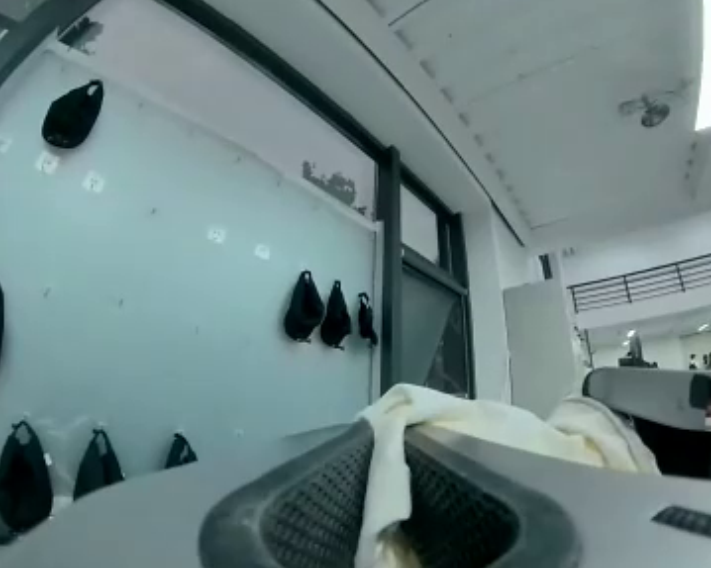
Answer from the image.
- Work out whether the spot at pixel (x=422, y=137) or the spot at pixel (x=234, y=319) is the more distant one. Reply in plain English.
- It's the spot at pixel (x=422, y=137).
- The spot at pixel (x=232, y=274) is how far from the spot at pixel (x=422, y=50)? Reply in plain English.
- Looks like 1.54 meters.
- Determine the additional camera distance of the spot at pixel (x=446, y=115) over the spot at pixel (x=422, y=50). Reply in plain English.
- Just about 0.32 meters.
- Which is farther out, the spot at pixel (x=507, y=230) or the spot at pixel (x=232, y=274)? Reply in plain English.
- Looks like the spot at pixel (x=507, y=230).
- How far away from the viewer does the spot at pixel (x=125, y=284) sit? Reply in plain English.
- The depth is 0.72 meters.
- How far is the spot at pixel (x=446, y=115) to the spot at pixel (x=234, y=319)? Reply in plain English.
- roughly 1.71 meters
